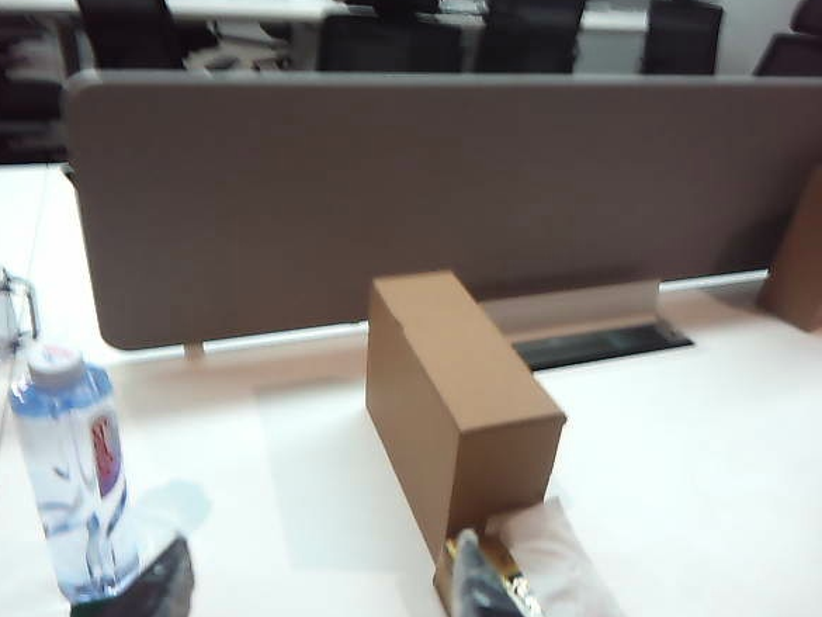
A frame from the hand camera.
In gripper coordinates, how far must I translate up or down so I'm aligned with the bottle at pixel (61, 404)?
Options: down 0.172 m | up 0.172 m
down 0.172 m
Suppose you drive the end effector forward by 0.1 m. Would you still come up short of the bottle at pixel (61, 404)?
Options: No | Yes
Yes
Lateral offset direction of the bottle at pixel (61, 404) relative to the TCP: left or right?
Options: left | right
left
